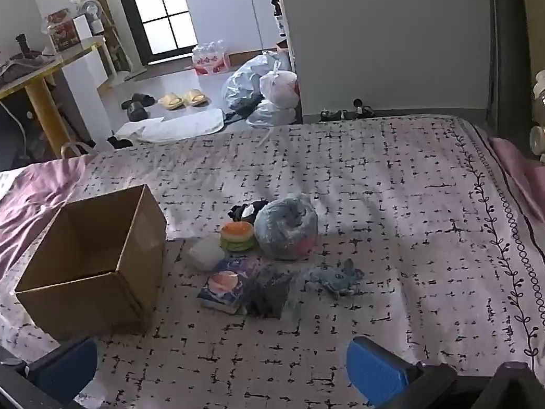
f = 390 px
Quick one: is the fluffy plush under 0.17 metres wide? Yes
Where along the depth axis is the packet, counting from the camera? 0.449 metres
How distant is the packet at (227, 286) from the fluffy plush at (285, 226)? 0.100 metres
